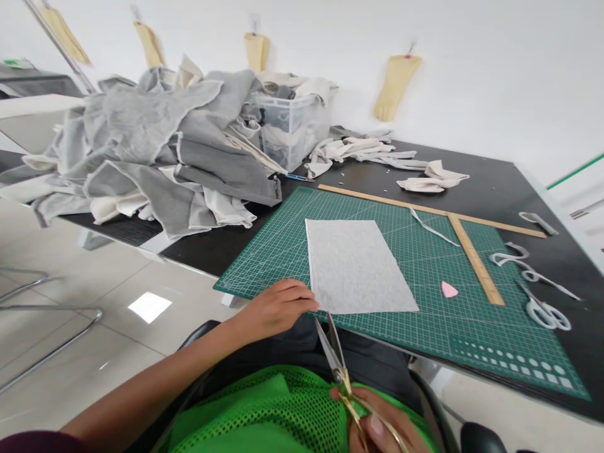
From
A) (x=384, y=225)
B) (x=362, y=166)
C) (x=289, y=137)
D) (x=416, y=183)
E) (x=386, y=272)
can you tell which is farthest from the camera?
(x=362, y=166)

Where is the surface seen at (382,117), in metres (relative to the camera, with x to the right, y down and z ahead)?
(0.416, -0.752, 0.981)

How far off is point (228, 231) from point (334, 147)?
588 mm

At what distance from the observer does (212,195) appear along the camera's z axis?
1.497 feet

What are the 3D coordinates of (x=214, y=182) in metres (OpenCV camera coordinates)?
(-0.194, -0.130, 0.438)

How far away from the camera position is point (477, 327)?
33.7 cm

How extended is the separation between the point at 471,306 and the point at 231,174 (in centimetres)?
63.7

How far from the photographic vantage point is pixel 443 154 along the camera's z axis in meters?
0.959

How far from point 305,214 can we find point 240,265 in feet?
0.776

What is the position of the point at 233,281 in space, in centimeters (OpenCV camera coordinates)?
(-13.0, 13.8, 37.5)

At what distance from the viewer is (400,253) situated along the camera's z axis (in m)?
0.448

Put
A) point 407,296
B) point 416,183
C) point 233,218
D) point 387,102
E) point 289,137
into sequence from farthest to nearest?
1. point 387,102
2. point 416,183
3. point 289,137
4. point 233,218
5. point 407,296

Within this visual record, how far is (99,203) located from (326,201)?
553 mm

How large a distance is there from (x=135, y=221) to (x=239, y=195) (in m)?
0.269

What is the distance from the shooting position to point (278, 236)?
0.464m

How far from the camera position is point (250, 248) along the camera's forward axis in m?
0.436

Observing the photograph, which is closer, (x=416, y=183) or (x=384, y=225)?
(x=384, y=225)

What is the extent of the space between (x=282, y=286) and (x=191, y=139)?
0.439 meters

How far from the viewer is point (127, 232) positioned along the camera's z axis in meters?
0.464

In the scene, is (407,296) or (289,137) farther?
(289,137)

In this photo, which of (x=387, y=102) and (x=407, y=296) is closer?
(x=407, y=296)

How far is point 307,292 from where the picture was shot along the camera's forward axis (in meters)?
0.320

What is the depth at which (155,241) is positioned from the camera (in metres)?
0.439
